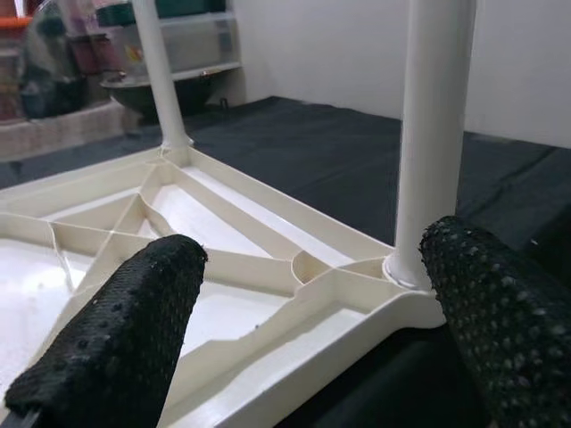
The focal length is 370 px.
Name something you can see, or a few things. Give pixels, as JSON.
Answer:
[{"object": "ribbed underside", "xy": [267, 267]}]

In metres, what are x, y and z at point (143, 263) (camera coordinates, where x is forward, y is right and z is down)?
(0.079, -0.032, 0.011)

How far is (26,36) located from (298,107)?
32.33 inches

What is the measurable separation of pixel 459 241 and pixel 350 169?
48.3 cm

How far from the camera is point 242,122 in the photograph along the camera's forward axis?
861 millimetres

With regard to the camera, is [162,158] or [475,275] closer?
[475,275]

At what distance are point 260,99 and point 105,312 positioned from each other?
1039mm

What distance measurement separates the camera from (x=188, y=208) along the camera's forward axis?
1.518ft

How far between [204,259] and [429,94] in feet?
0.62

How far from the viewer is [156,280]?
7.4 cm

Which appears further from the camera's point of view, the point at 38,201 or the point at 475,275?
the point at 38,201

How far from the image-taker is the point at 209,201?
46.0 centimetres

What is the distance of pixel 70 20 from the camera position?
114.4 cm

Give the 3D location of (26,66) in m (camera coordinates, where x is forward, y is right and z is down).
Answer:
(1.050, -0.764, -0.429)

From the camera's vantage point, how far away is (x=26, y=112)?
1.07 meters

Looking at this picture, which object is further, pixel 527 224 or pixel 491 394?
pixel 527 224

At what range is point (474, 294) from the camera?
0.249ft

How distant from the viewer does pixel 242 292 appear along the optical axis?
0.30 meters
